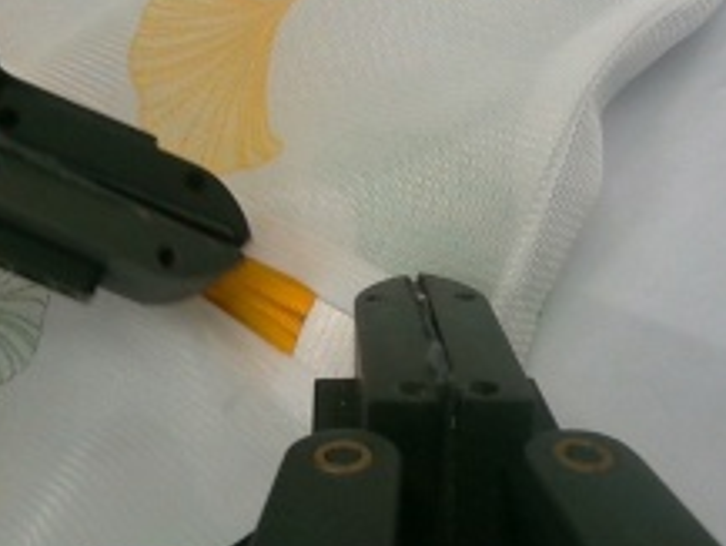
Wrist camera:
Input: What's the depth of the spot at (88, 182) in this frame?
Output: 10.4 centimeters
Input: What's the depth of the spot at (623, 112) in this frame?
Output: 11.6 centimeters
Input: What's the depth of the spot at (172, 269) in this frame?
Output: 10.6 centimeters
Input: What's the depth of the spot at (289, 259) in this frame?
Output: 12.6 centimeters
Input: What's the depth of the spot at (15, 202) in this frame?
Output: 9.8 centimeters
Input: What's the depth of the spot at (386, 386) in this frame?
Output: 7.2 centimeters
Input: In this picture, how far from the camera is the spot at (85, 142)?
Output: 10.4 centimeters
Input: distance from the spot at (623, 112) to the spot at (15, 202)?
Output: 9.1 centimeters
